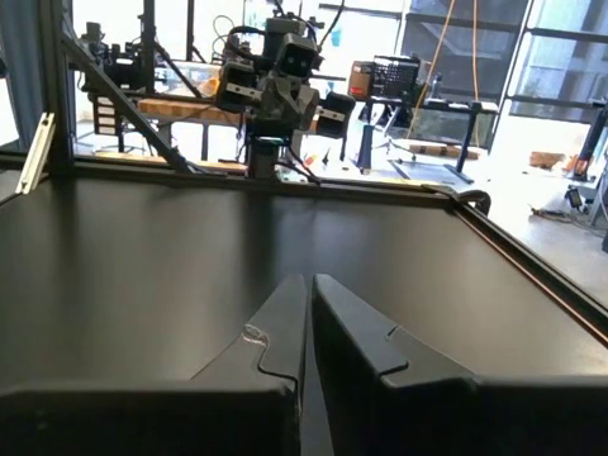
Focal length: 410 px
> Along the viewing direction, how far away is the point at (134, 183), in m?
approx. 0.694 m
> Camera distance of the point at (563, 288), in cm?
approx. 51.2 cm
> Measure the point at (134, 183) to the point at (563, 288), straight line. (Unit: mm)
approx. 649 mm
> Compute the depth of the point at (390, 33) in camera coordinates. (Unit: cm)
approx. 338.8 cm
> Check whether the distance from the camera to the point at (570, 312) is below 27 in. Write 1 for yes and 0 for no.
1
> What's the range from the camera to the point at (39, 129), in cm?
approx. 62.3 cm
